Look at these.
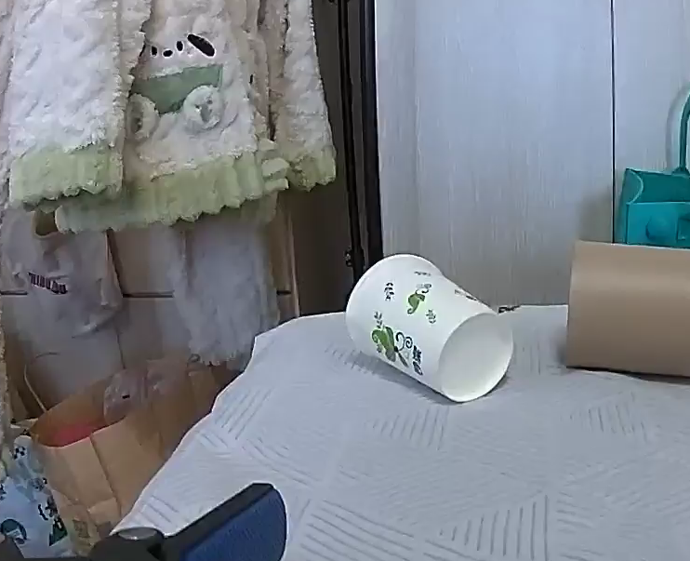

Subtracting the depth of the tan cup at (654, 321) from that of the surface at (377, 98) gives 25.1 inches.
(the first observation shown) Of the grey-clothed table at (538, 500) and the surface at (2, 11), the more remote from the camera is the surface at (2, 11).
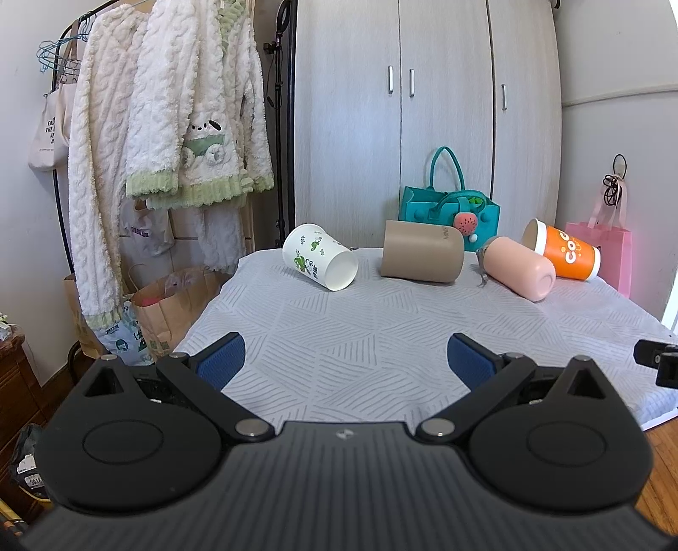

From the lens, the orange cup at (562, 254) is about 15.7 inches away.
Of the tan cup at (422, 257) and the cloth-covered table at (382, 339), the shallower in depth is the cloth-covered table.
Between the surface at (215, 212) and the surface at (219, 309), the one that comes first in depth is the surface at (219, 309).
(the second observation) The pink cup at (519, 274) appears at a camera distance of 13.8 inches.
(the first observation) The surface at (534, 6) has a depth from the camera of 36.1 inches.
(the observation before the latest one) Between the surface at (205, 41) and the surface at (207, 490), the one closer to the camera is the surface at (207, 490).
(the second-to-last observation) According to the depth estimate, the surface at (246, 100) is 29.4 inches from the camera.
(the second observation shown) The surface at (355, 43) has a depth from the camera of 32.9 inches.
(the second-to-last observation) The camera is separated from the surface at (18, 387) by 53.7 inches.
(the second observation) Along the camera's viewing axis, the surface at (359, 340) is 11.1 inches out.
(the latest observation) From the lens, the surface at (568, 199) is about 39.8 inches away.
